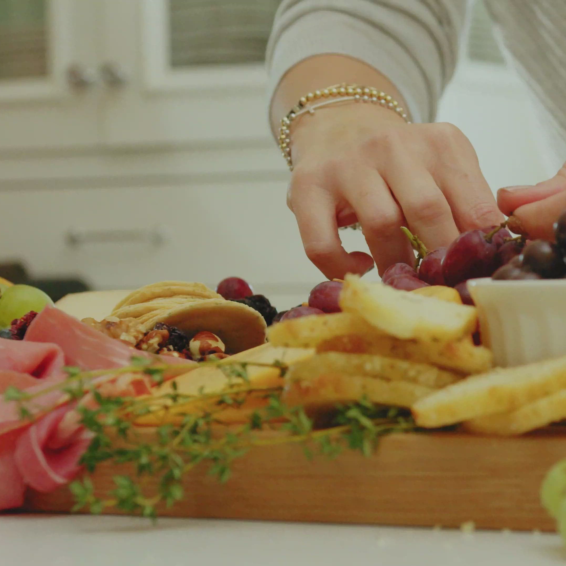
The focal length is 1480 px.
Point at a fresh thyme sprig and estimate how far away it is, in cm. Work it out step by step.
Location: (195, 430)
Endpoints: (24, 417), (410, 420)
Size in pixels = sqrt((410 - 24)^2 + (420 - 417)^2) = 386 px
Physical size: about 12.3 cm
Distance = focal length * physical size / size in pixels = 1480 * 12.3 / 386 = 47.2 cm
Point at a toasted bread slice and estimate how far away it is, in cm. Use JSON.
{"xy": [505, 388], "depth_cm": 44.2}
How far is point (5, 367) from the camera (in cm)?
53.2
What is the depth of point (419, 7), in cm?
91.9
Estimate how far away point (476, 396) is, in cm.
44.3
